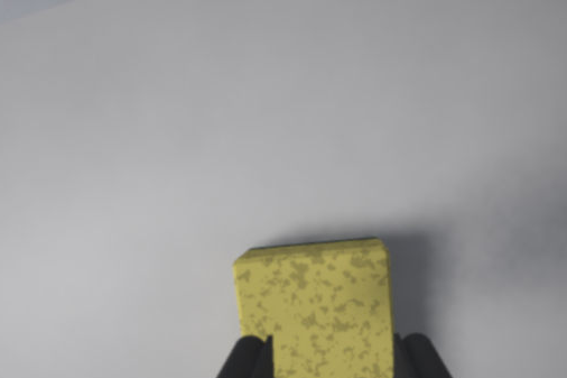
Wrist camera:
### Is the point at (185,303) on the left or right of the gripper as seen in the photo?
left

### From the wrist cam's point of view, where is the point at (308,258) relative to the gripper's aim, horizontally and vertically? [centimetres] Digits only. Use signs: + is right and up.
-1.1, 2.4

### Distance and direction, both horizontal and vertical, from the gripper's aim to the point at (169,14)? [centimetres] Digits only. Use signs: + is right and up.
-7.7, 13.5

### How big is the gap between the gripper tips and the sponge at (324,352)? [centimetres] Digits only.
5.0

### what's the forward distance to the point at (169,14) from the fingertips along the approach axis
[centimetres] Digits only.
8.0

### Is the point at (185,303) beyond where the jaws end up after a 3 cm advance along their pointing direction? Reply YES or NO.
YES

